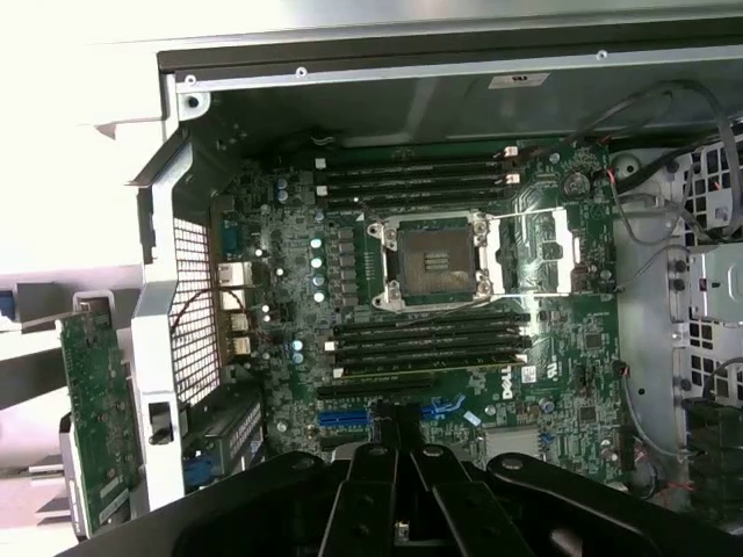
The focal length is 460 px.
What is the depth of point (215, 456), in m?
0.247
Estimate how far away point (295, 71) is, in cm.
20.7
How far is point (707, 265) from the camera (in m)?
0.277
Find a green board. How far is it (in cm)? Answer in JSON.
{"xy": [96, 376], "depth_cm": 31.1}
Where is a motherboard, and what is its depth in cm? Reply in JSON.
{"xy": [437, 277], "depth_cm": 35.3}
